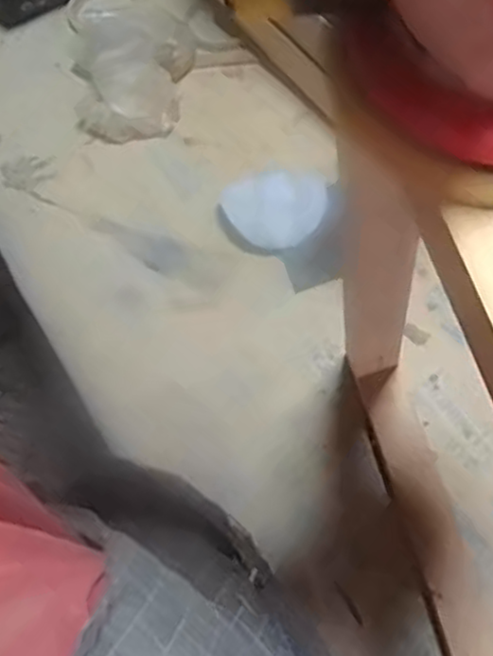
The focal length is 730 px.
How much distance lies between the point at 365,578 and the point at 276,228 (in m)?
0.33

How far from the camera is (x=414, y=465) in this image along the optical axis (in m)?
0.63

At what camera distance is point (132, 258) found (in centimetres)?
77.0

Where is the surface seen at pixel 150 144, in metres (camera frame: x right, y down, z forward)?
(-0.109, -0.209, 0.813)

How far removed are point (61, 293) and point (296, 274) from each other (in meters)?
0.24

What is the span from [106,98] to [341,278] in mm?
334

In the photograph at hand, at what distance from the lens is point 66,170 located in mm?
811

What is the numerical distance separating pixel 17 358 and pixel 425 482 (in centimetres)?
119.0

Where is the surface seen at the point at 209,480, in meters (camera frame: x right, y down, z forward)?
(-0.030, 0.127, 0.666)

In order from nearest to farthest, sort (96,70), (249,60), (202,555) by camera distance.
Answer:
(202,555) → (96,70) → (249,60)

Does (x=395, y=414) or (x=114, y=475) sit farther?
(x=395, y=414)

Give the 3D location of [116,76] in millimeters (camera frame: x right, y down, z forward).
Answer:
(-145, -279, 785)

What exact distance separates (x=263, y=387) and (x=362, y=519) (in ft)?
0.47

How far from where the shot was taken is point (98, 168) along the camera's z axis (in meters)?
0.81

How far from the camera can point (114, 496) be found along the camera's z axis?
48.6cm

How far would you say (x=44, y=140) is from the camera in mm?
830

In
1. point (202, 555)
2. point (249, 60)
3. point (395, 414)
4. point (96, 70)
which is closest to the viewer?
point (202, 555)

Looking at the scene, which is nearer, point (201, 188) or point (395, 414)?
point (395, 414)

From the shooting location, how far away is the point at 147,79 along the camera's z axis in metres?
0.78

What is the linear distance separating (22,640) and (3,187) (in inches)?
25.32

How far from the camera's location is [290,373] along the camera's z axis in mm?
691

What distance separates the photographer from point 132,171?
80.3cm
